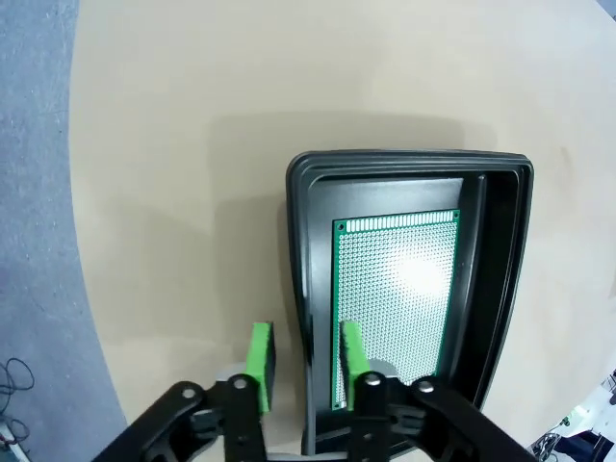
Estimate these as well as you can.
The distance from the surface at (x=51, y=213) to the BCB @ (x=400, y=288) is 107 cm.
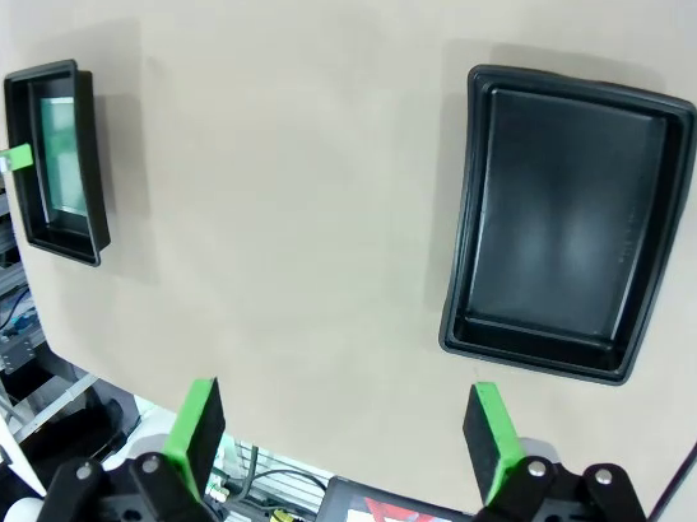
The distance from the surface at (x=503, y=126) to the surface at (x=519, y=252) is 9 cm.
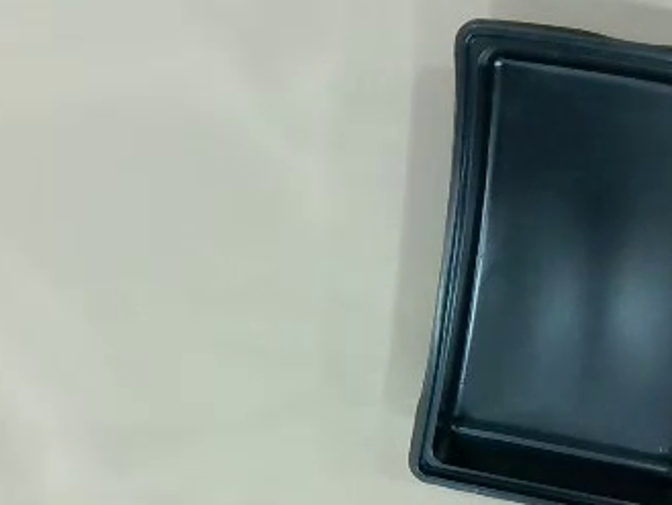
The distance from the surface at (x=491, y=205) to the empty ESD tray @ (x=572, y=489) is 12 cm.
